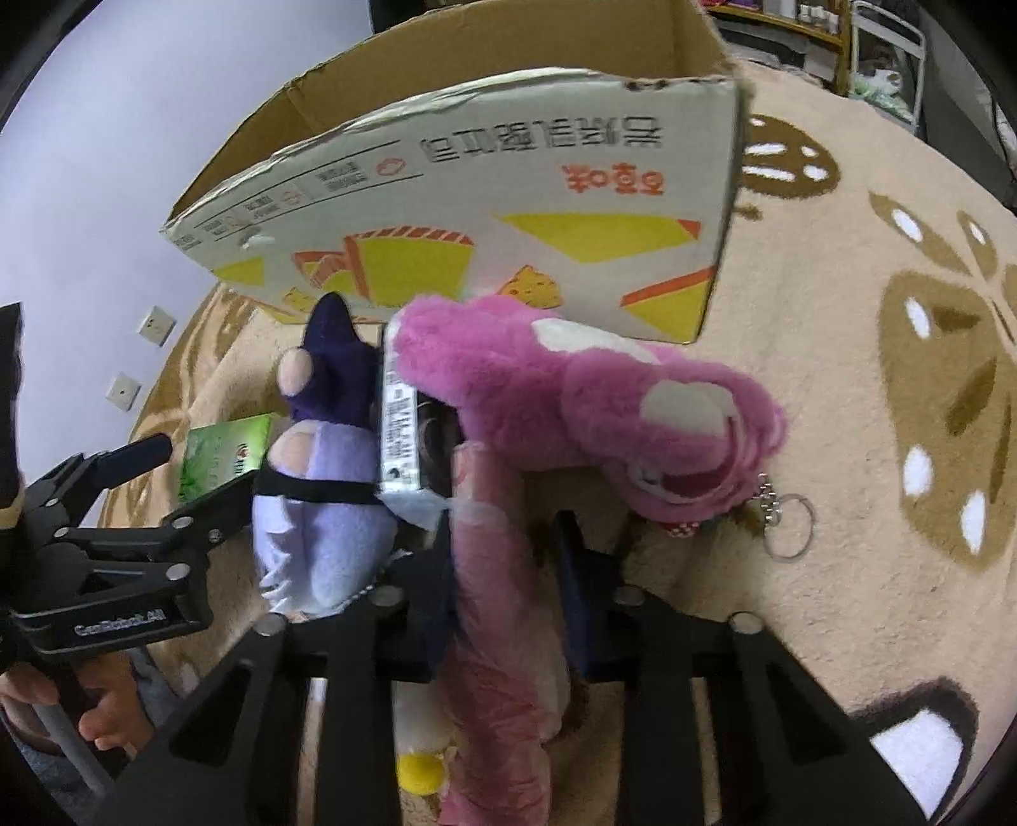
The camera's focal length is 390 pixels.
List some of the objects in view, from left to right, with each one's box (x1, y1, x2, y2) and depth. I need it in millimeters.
1. cardboard box: [163, 0, 746, 342]; 76 mm
2. purple plush doll: [252, 294, 396, 617]; 96 mm
3. pink plush toy: [393, 296, 786, 525]; 76 mm

